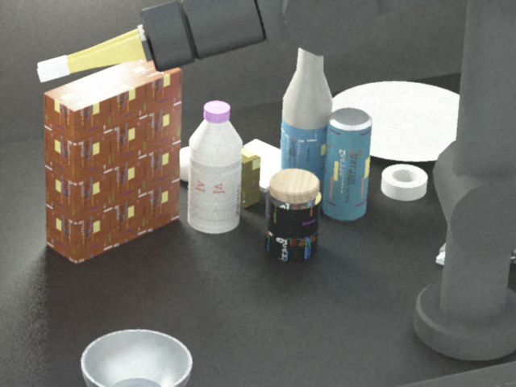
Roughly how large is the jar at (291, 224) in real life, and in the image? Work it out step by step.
Actual size ~ 10.9 cm
Opposite edges: (290, 261), (294, 169)
Apparent size = sqrt((294 - 290)**2 + (261 - 169)**2) = 92 px
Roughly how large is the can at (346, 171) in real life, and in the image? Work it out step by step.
Actual size ~ 14.1 cm
Opposite edges: (343, 221), (351, 107)
Apparent size = sqrt((351 - 343)**2 + (221 - 107)**2) = 114 px
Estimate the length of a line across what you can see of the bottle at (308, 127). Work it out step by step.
Actual size ~ 5.5 cm
Opposite edges: (282, 125), (327, 129)
Apparent size = sqrt((327 - 282)**2 + (129 - 125)**2) = 45 px
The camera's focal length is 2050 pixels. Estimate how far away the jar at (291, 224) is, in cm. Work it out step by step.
Distance = focal length * actual size / apparent size = 2050 * 10.9 / 92 = 242.9 cm
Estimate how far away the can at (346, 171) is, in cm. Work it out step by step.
Distance = focal length * actual size / apparent size = 2050 * 14.1 / 114 = 253.6 cm
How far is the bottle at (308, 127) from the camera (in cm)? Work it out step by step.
Distance = focal length * actual size / apparent size = 2050 * 5.5 / 45 = 250.6 cm
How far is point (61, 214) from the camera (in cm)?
236.9
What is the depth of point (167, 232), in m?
2.451
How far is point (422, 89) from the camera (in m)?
2.745
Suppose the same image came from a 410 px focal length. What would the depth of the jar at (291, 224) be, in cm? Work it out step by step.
Distance = focal length * actual size / apparent size = 410 * 10.9 / 92 = 48.6 cm
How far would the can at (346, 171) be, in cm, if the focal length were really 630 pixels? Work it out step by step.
Distance = focal length * actual size / apparent size = 630 * 14.1 / 114 = 77.9 cm
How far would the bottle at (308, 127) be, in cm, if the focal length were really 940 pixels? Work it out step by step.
Distance = focal length * actual size / apparent size = 940 * 5.5 / 45 = 114.9 cm
